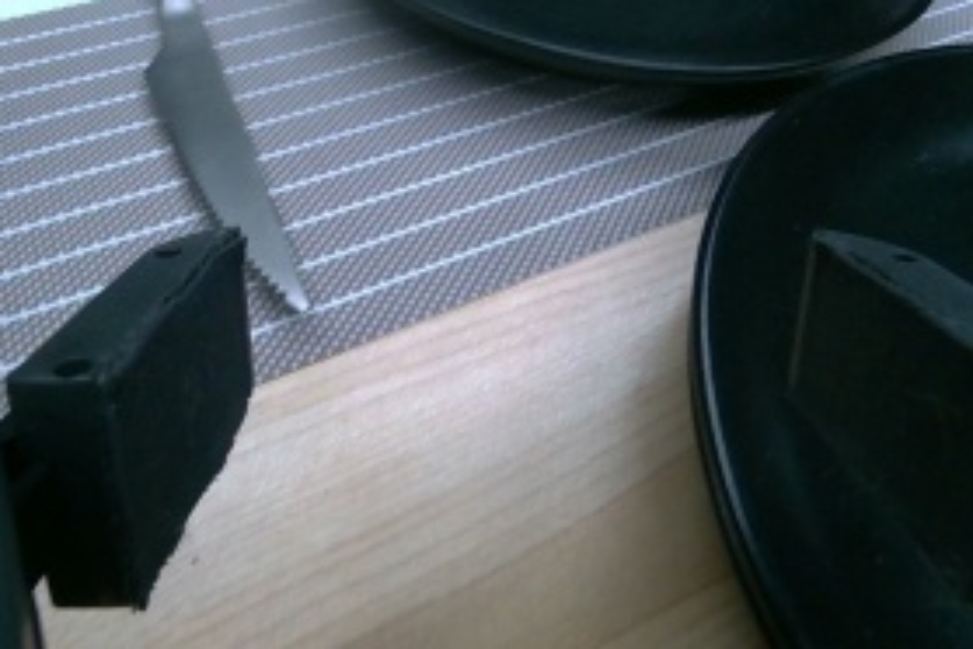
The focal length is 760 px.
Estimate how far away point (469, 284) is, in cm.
17.8
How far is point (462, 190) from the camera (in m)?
0.20
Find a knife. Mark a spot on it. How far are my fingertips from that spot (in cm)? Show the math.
Where the fingertips would meet: pixel (522, 276), depth ≈ 11.2 cm
Knife: pixel (197, 109), depth ≈ 20.1 cm
Forward = object depth - fingertip depth = 20.1 - 11.2 = 8.9 cm
Right of the fingertips ≈ -7.8 cm
Down from the fingertips ≈ -3.9 cm
Straight-line distance = √(forward² + right² + down²) = √(8.9² + (-7.8)² + (-3.9)²) = 12.5 cm
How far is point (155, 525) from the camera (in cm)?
7.2
